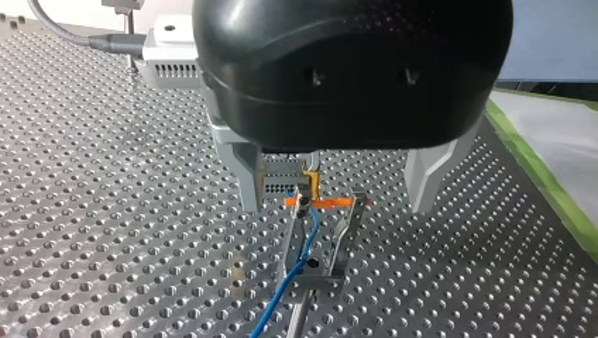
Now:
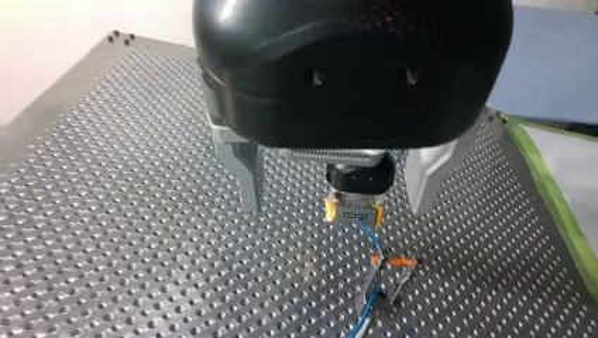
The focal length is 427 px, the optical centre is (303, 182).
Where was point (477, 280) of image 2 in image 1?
[451, 251]
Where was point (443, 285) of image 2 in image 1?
[410, 259]
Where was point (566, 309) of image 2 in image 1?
[562, 273]
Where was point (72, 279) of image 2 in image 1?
out of view
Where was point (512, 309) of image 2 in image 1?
[499, 280]
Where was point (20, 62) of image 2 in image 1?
out of view
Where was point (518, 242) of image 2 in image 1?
[493, 204]
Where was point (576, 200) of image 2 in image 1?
[549, 157]
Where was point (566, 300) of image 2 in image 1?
[560, 263]
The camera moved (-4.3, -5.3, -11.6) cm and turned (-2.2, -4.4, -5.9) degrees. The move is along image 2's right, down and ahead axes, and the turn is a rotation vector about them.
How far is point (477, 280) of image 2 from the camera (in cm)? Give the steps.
Match in image 1: (451, 251)
Lens distortion: small
Without the rotation = (451, 251) rotated by (2.2, 4.4, 5.9) degrees = (480, 253)
Disparity in y = 253 - 280 = -27 px
Pixels from centre = 253 - 182 = 71 px
Depth = (focal length · move down - pixels from centre · move ahead) / disparity = (427 · (-5.3) - 71 · (-11.6)) / (-27) = (-2263.1 - (-823.6)) / (-27) = -1439.5 / (-27) = 53.3 cm
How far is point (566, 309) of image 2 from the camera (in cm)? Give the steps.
Match in image 1: (562, 273)
Lens distortion: small
Without the rotation = (562, 273) rotated by (2.2, 4.4, 5.9) degrees = (596, 289)
Disparity in x = 596 - 566 = 30 px
Pixels from centre = 596 - 303 = 293 px
Depth = (focal length · move right - pixels from centre · move ahead) / disparity = (427 · (-4.3) - 293 · (-11.6)) / 30 = (-1836.1 - (-3398.8)) / 30 = 1562.7 / 30 = 52.1 cm
